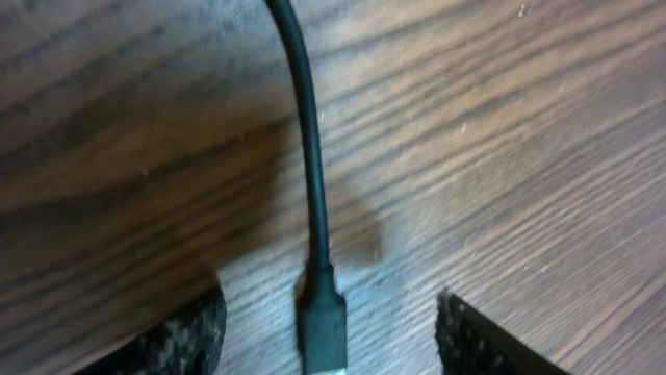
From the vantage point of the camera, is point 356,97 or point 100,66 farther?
point 356,97

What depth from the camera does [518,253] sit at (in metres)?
0.130

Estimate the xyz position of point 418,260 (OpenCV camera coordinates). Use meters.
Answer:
(0.029, 0.025, 0.116)

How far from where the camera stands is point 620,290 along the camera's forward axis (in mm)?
161

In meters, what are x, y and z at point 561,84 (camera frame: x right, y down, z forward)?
(0.077, -0.035, 0.114)

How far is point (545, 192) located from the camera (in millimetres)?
126

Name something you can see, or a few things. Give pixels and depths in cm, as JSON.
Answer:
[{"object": "black plug", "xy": [319, 311], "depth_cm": 10.3}]

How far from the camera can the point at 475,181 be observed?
0.113 m

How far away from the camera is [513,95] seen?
10.8 cm

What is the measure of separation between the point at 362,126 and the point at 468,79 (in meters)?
0.037

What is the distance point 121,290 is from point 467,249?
109 mm

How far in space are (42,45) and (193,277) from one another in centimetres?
6.2

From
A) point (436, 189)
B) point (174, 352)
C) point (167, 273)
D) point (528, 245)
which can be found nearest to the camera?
point (174, 352)

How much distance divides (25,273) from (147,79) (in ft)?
0.177

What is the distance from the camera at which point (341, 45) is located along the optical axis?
0.285 feet

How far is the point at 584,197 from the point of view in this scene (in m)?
0.134

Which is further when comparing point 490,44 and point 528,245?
point 528,245

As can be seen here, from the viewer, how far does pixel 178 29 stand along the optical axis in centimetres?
7.4
